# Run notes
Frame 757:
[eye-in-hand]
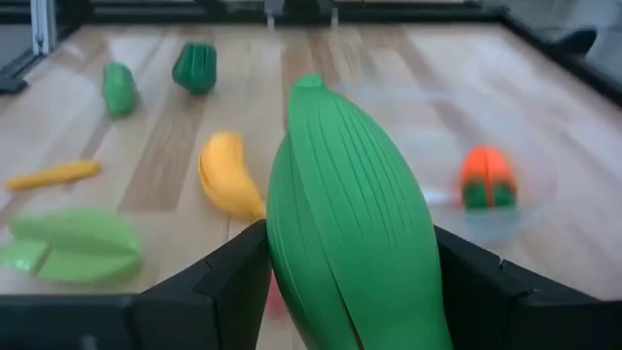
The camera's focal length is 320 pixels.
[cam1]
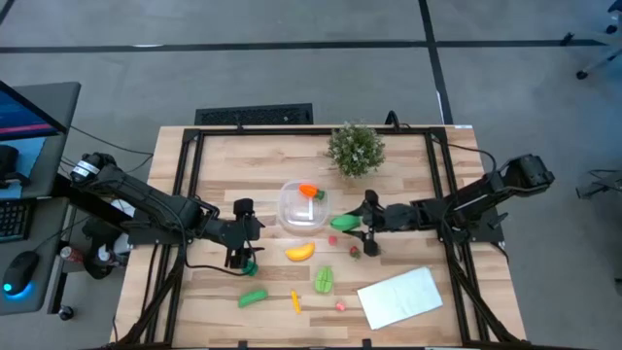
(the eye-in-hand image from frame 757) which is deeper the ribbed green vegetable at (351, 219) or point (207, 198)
point (207, 198)
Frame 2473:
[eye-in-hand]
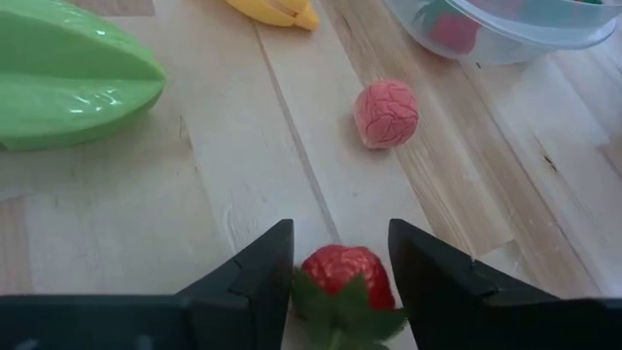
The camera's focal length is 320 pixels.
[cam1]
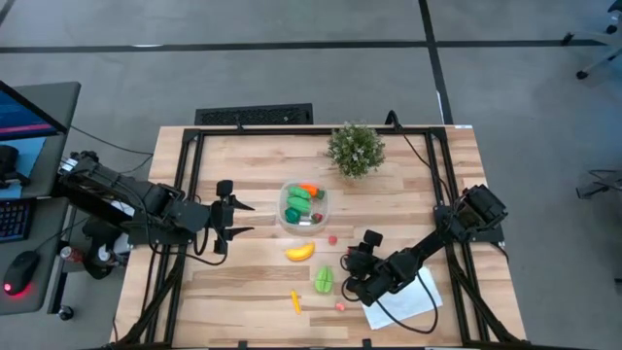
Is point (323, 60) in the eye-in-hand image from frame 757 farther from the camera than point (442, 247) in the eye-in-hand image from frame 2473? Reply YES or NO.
YES
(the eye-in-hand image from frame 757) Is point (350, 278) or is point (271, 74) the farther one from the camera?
point (271, 74)
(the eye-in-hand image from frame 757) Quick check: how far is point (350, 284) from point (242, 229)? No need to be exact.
18 centimetres
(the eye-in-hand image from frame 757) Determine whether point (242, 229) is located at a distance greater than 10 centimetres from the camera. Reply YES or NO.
YES
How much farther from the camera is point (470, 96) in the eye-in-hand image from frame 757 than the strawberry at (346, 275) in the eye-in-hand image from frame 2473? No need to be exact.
29 centimetres
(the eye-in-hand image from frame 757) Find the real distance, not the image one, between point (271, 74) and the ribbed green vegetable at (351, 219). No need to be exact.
37 centimetres
